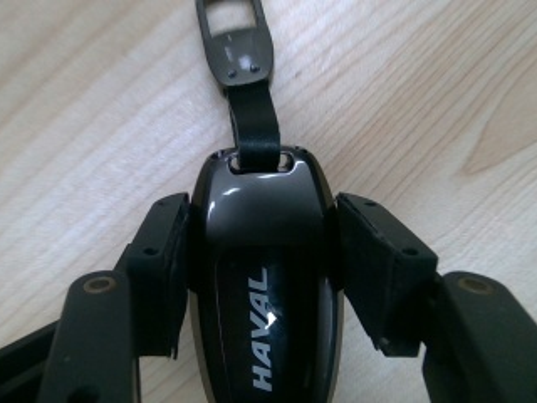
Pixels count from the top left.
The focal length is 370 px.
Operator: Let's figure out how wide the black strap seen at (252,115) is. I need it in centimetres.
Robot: roughly 1 cm
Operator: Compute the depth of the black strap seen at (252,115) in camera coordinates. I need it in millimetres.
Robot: roughly 92 mm
